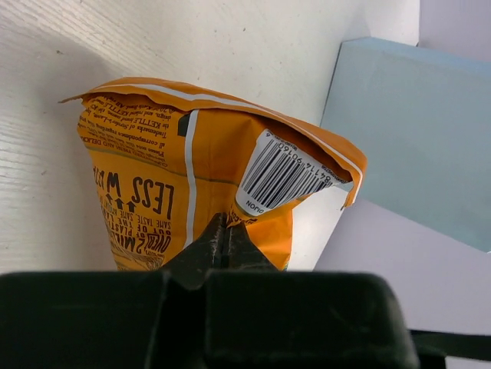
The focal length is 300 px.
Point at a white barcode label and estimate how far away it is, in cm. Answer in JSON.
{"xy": [281, 173], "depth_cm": 12.1}
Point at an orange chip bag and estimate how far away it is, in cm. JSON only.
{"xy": [182, 153], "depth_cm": 13.4}
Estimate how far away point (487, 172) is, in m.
0.337
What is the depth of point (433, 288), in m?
0.766
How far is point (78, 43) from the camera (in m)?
0.164
